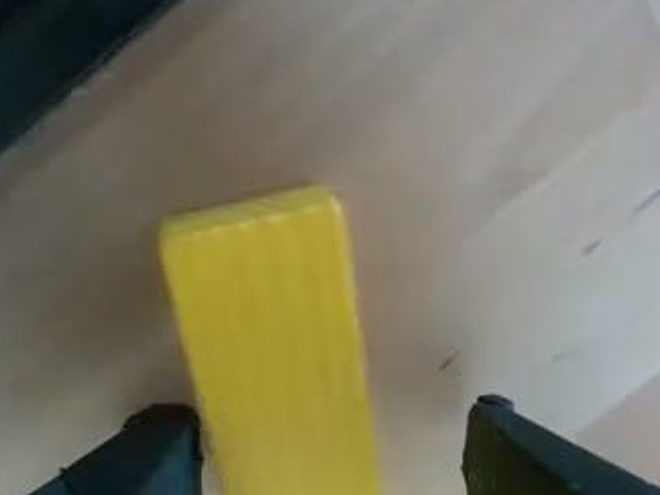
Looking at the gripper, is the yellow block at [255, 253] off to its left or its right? left
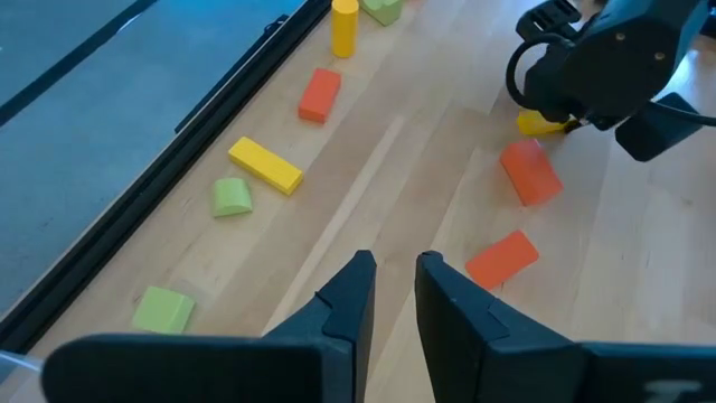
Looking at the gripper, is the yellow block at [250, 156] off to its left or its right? left
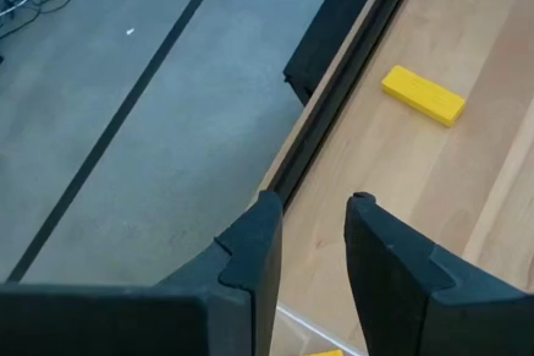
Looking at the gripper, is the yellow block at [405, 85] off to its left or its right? right
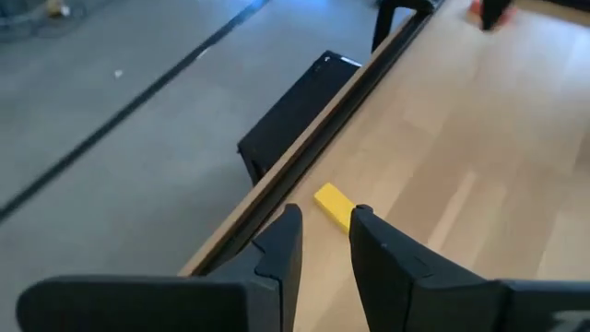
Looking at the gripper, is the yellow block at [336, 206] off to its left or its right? right
